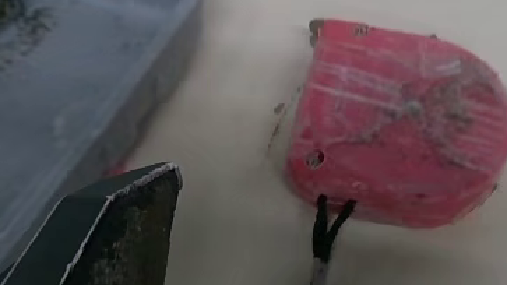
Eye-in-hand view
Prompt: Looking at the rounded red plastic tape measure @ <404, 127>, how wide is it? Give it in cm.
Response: 5.8 cm.

